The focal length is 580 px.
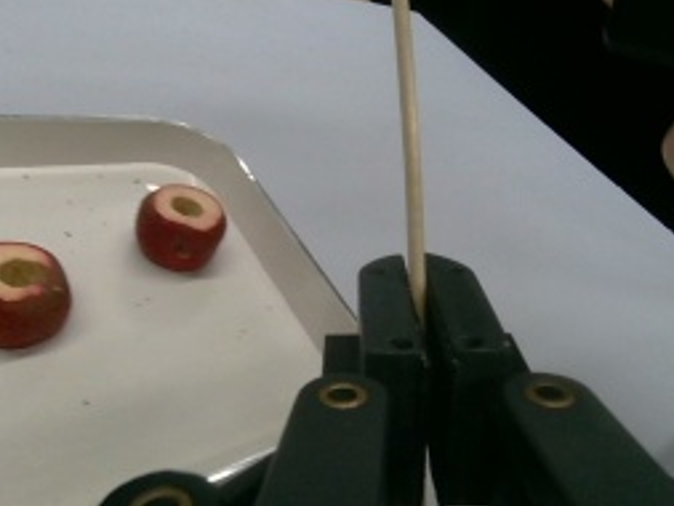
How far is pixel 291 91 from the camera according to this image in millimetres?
349

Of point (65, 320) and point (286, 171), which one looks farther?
point (286, 171)

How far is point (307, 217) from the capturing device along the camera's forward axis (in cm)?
26.3

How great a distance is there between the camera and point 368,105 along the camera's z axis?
376mm

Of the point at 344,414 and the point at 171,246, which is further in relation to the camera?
the point at 171,246

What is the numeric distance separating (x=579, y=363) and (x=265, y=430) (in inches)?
6.15

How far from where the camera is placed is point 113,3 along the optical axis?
343mm

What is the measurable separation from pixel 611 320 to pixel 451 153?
0.466ft

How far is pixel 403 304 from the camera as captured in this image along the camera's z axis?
85 mm

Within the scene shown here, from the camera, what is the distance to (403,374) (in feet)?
0.24

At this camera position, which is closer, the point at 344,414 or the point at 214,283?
the point at 344,414

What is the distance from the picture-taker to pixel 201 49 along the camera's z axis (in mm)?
343

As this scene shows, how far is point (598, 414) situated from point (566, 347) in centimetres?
21.4

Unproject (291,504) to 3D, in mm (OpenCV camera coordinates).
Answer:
(-4, 23, 52)

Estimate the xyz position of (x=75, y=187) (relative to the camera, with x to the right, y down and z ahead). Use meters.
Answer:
(-0.096, -0.024, 0.216)

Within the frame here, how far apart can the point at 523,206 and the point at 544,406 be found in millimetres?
305

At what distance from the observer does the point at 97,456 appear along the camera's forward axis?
0.484 ft

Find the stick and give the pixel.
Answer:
(408, 123)
